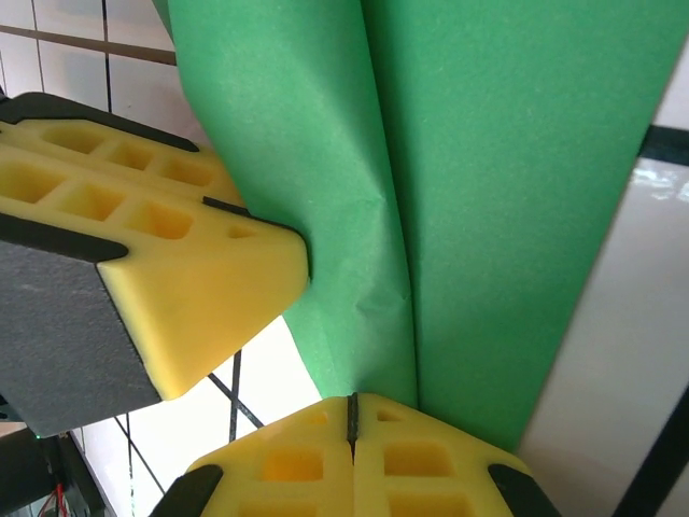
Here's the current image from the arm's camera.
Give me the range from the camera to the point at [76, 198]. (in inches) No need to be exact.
3 inches, roughly.

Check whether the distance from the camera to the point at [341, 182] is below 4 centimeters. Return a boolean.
false

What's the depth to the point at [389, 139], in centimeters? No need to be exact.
Roughly 8 centimeters.

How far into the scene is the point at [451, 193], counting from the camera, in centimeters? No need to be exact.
Maybe 7 centimeters.

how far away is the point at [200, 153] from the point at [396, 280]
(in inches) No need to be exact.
Around 2 inches.

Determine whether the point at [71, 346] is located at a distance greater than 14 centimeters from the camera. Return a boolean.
false

